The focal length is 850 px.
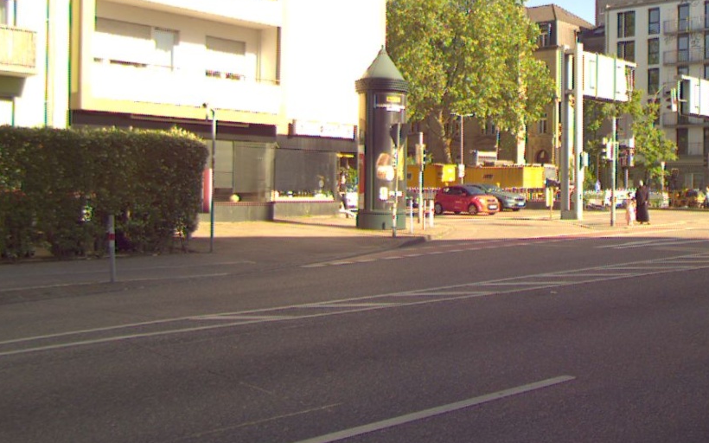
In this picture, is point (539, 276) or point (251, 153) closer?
point (539, 276)

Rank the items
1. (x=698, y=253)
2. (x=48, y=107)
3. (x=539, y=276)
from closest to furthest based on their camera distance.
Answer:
1. (x=539, y=276)
2. (x=698, y=253)
3. (x=48, y=107)

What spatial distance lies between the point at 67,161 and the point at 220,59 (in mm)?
12241

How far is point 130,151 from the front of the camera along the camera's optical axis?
1728cm

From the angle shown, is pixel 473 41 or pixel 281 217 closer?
pixel 281 217

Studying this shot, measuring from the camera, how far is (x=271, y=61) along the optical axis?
1110 inches

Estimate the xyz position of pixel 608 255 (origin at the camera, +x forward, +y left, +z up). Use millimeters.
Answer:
(14814, -4522, -588)

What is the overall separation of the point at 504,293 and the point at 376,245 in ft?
30.6

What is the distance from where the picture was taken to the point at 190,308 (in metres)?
9.42

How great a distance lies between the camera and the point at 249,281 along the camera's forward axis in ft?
40.6

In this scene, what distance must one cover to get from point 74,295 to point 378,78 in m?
15.6

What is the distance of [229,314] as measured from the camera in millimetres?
8745

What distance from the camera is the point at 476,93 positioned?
70451 mm

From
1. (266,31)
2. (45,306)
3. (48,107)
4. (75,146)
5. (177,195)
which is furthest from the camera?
(266,31)

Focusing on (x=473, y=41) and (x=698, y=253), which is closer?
(x=698, y=253)

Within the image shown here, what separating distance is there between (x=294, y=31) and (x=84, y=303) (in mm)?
23360

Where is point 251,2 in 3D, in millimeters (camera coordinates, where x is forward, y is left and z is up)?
(27100, 3218, 6670)

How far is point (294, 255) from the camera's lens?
17.0m

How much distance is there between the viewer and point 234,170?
29418 mm

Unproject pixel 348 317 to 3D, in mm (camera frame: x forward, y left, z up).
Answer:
(8477, 46, -907)

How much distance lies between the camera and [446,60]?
7209 cm

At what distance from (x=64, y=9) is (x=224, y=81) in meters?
5.00

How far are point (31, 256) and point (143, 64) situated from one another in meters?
9.84
